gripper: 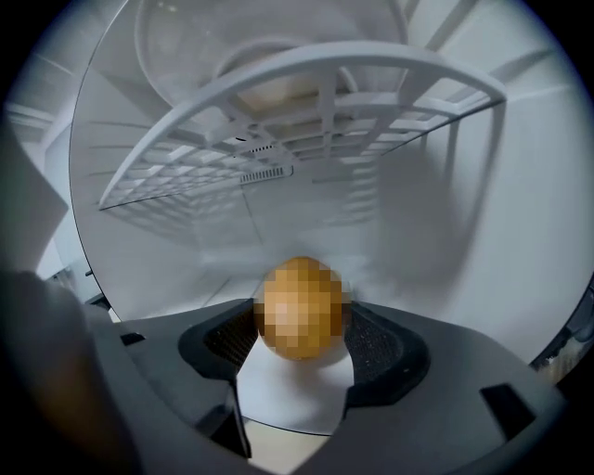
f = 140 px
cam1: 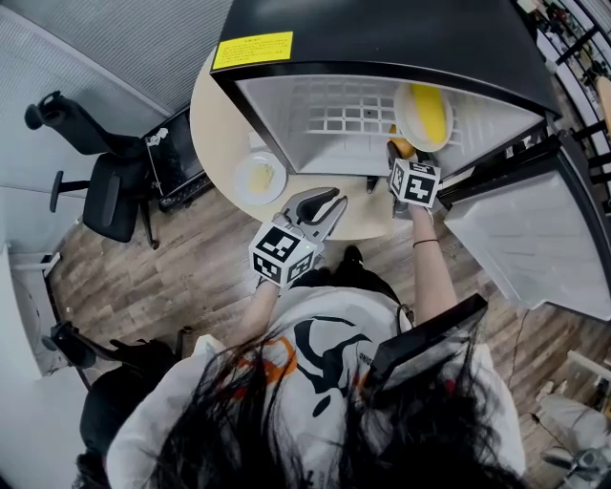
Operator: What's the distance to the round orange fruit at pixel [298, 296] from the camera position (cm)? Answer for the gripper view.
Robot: 8.1
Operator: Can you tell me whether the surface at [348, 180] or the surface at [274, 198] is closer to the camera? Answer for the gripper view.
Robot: surface at [348, 180]
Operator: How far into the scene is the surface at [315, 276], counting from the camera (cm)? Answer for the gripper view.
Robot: 9.4
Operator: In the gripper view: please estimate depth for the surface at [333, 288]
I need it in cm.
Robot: 9.0
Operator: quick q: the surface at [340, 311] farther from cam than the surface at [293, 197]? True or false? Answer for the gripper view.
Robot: False
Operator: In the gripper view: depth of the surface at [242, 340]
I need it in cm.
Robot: 6.7
